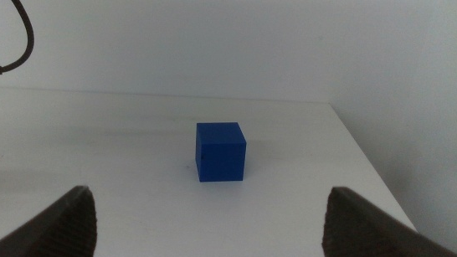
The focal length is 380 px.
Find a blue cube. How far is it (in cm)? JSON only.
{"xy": [221, 151], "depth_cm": 41.5}
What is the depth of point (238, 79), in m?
0.65
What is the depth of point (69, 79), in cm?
67.1
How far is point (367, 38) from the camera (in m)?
0.61
